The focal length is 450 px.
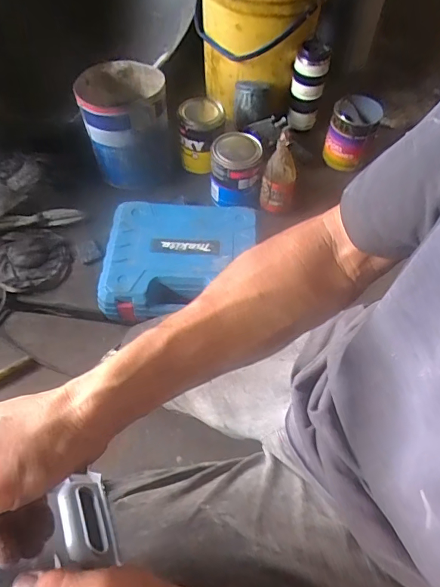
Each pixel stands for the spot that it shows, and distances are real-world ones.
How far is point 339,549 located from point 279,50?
0.896 m

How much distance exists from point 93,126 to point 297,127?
0.460m

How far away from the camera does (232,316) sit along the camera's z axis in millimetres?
312

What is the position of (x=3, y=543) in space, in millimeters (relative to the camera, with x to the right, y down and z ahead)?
(-129, 149, 265)

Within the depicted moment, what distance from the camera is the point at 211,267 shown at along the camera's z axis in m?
0.766

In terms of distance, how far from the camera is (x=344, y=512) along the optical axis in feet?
1.192

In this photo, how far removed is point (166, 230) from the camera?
0.813 metres

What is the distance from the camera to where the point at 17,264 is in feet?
2.701

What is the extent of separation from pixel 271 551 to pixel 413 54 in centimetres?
129.8

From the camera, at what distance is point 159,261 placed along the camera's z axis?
78.0 centimetres

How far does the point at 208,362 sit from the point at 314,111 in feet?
2.915

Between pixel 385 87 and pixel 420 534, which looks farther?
pixel 385 87

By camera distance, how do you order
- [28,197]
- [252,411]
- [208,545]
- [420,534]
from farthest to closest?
1. [28,197]
2. [252,411]
3. [208,545]
4. [420,534]

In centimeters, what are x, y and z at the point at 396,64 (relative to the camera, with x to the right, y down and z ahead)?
(46.7, -60.5, 120.1)

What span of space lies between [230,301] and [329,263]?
8.4 cm

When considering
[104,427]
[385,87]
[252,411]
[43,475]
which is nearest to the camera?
[43,475]

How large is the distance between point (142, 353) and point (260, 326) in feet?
0.286

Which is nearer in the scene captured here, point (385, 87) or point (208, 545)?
point (208, 545)

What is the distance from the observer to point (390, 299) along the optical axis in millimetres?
323

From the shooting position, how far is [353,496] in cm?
36.4

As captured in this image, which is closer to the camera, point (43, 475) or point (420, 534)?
point (43, 475)

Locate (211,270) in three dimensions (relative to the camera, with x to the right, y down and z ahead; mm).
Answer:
(-15, -38, 765)

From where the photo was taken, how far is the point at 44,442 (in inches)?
9.81
